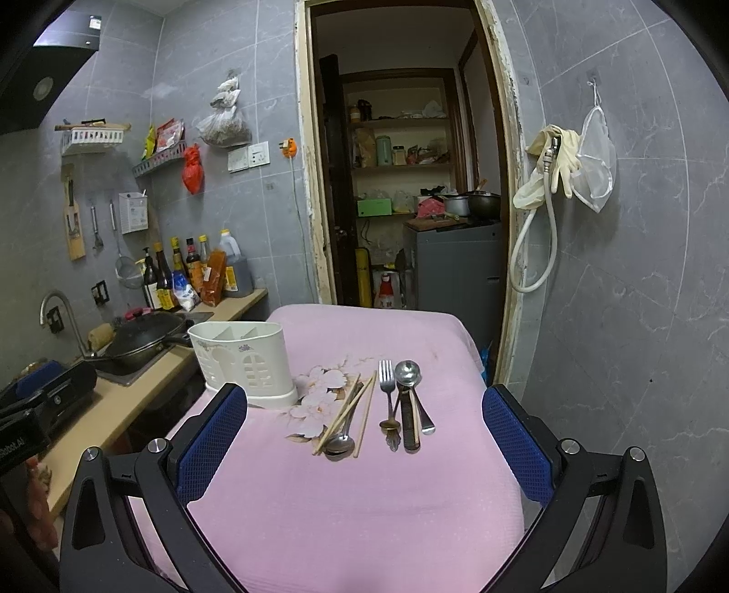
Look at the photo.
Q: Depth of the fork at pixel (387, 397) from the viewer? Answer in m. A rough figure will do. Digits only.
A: 0.43
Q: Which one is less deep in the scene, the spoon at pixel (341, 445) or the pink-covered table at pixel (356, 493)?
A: pink-covered table
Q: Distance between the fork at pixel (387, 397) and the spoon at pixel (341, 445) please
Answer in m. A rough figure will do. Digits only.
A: 0.12
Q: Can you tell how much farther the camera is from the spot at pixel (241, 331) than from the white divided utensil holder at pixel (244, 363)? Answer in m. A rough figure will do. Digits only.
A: 0.07
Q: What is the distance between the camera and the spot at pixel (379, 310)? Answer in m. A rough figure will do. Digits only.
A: 0.73
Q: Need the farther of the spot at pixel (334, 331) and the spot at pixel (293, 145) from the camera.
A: spot at pixel (293, 145)
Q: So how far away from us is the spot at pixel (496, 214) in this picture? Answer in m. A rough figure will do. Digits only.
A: 1.22
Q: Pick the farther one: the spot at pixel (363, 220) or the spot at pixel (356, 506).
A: spot at pixel (363, 220)
